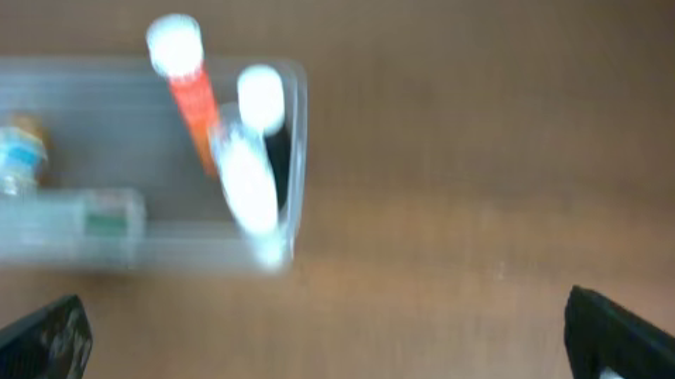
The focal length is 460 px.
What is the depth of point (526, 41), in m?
0.46
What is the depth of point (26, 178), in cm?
38.0
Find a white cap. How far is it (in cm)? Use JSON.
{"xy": [261, 92], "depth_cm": 29.6}
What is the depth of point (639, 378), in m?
0.07
